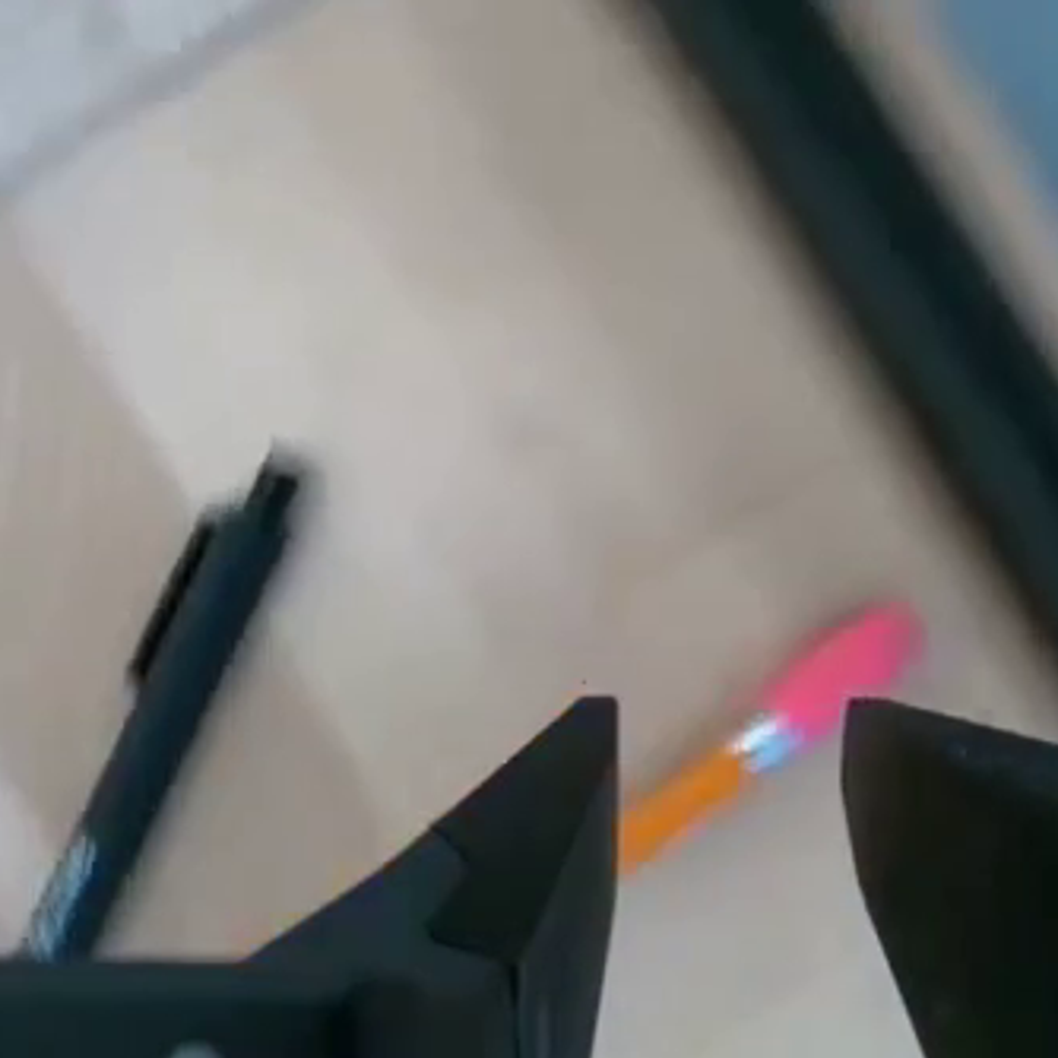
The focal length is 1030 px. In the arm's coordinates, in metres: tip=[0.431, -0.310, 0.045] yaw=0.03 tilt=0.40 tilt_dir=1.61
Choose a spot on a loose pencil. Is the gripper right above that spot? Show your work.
Loose pencil: pixel (761, 736)
Going straight down, the gripper lands at: (709, 699)
Offset right in the image ≈ 0.008 m
Offset up in the image ≈ -0.005 m
Image right, in the arm's axes = (cos(yaw), sin(yaw)) = (cos(0.03), sin(0.03)) = (1.000, 0.030)
Image up, in the arm's axes = (-sin(yaw), cos(yaw)) = (-0.030, 1.000)
Move = offset right × image right + offset up × image up = 0.008 × (1.000, 0.030) + (-0.005) × (-0.030, 1.000) = (0.008, -0.005) m
New position = tip + move = (0.431, -0.310) + (0.008, -0.005) = (0.439, -0.315) m
Distance to move = √(0.008² + (-0.005)²) = 0.009 m
Lined up (within 0.02 m)? 0.009 < 0.02, so yes
